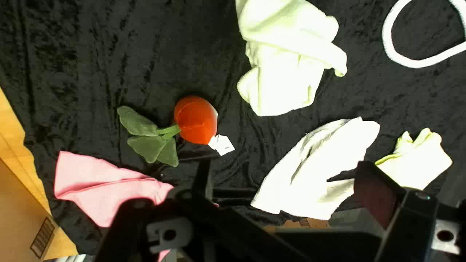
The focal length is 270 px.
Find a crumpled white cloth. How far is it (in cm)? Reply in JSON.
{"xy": [316, 171], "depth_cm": 58.3}
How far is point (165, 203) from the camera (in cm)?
11.6
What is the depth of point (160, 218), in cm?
10.9
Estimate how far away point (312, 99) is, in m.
0.515
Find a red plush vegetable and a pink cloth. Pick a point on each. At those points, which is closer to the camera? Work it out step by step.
Red plush vegetable: pixel (196, 120), depth ≈ 43.4 cm
Pink cloth: pixel (105, 183), depth ≈ 54.3 cm
Comparison: 43.4 < 54.3
Closer to the camera: red plush vegetable
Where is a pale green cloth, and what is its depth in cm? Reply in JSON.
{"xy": [284, 62], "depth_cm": 42.5}
